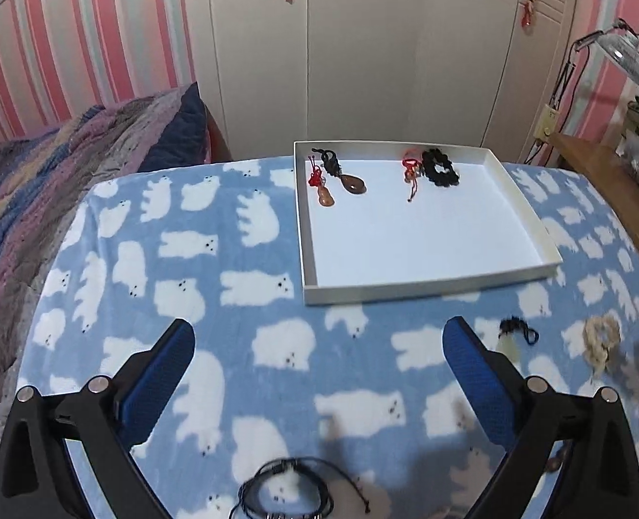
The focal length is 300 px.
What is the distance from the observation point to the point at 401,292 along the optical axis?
29.1 centimetres

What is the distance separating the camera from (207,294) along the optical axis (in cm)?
29.7

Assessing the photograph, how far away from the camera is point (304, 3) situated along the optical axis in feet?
2.318

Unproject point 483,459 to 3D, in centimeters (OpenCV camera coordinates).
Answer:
(14.9, 18.7, 20.2)

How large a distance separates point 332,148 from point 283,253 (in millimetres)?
184

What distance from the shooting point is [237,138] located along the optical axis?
1094mm

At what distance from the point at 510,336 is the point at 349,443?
0.200m

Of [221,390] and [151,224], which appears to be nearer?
[221,390]

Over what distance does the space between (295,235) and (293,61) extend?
0.837 metres

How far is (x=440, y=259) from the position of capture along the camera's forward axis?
0.338m

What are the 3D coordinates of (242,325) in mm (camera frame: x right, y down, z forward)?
(-74, 64, 281)

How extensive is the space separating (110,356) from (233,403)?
0.141 m

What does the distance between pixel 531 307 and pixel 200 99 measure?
1.144m

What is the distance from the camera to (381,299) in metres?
0.300

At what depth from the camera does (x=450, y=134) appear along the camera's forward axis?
1.160 m

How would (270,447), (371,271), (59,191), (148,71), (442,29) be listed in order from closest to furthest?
1. (270,447)
2. (371,271)
3. (59,191)
4. (442,29)
5. (148,71)

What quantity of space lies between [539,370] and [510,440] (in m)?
0.282

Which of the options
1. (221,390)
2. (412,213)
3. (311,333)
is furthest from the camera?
(412,213)

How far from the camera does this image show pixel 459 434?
0.220 m

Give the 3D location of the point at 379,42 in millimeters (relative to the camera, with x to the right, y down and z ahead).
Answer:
(214, -746, 841)

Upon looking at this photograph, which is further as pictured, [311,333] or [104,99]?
[104,99]

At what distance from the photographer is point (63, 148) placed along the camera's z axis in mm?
854

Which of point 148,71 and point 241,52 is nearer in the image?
point 241,52
